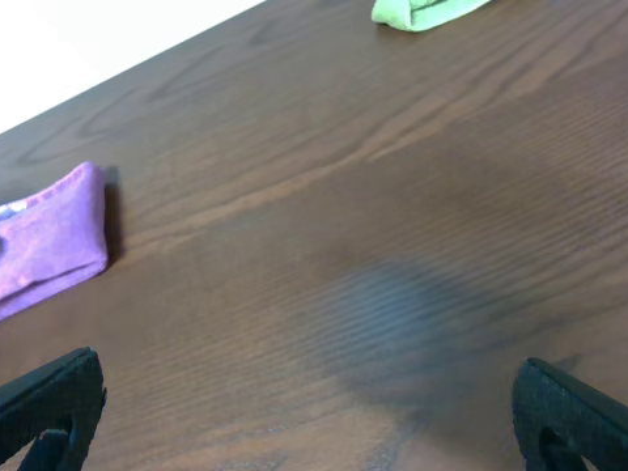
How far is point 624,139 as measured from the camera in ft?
0.86

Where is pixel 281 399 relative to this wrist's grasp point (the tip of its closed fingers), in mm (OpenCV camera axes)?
(-16, 60, 148)

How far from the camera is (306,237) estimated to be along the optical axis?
302mm

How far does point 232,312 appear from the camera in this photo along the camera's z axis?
0.29 metres

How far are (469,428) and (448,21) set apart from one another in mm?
346

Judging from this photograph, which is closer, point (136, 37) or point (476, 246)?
point (476, 246)

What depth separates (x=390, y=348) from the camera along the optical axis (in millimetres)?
239

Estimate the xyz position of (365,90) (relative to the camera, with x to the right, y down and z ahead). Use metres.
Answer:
(0.045, -0.127, 0.372)

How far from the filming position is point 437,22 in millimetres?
390

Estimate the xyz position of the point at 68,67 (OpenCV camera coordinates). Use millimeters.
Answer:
(-340, -233, 575)

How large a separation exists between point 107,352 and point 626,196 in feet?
1.15

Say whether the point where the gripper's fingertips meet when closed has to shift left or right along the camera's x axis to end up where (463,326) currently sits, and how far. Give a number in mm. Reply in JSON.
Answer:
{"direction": "right", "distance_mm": 84}

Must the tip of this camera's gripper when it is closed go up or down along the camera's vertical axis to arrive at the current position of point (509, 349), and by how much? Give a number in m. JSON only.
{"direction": "down", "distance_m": 0.024}

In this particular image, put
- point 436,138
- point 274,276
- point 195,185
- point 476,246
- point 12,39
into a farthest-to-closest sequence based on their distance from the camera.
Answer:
point 12,39
point 195,185
point 436,138
point 274,276
point 476,246

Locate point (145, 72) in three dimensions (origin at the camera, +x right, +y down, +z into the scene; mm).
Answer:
(-217, -211, 540)

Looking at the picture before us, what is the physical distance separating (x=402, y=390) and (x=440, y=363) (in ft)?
0.08

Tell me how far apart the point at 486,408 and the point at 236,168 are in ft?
0.87

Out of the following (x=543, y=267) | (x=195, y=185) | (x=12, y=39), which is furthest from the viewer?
(x=12, y=39)

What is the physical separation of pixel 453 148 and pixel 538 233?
3.48 inches

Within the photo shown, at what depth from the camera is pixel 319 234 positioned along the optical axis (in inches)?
11.82

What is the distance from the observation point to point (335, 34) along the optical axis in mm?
439

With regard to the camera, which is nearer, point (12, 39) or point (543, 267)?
point (543, 267)

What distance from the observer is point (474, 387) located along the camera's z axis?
0.21m

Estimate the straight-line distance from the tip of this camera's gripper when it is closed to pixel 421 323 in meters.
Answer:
0.16

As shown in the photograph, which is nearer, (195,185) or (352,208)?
(352,208)

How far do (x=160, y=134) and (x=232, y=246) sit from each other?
19.7 centimetres

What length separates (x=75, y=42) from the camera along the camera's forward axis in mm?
555
